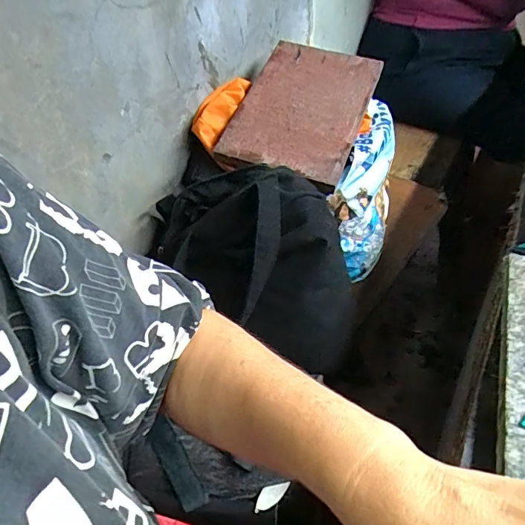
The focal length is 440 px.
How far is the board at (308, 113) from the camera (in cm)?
70.0
